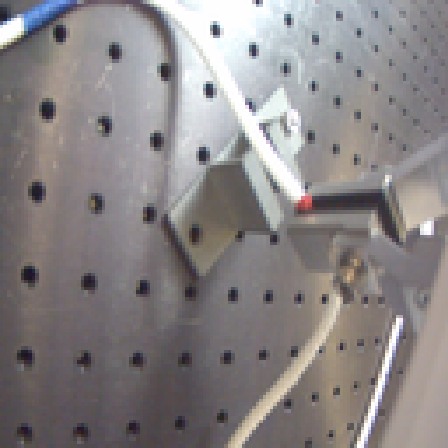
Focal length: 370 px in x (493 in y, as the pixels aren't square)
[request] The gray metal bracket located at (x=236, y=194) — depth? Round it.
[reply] 17 cm
